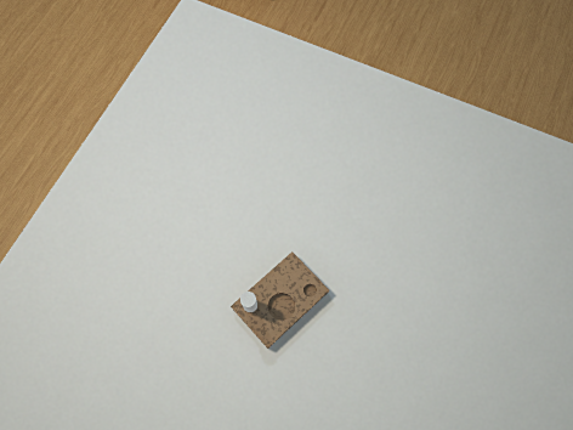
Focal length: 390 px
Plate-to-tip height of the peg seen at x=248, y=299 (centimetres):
3.6 cm
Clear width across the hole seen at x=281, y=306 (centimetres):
2.8 cm
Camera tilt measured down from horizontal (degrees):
68°
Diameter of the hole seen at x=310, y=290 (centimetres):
1.4 cm
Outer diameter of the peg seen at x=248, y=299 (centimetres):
1.5 cm
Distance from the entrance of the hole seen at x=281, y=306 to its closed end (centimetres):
0.6 cm
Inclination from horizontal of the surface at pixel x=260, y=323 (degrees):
0°
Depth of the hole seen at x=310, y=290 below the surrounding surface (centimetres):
0.5 cm
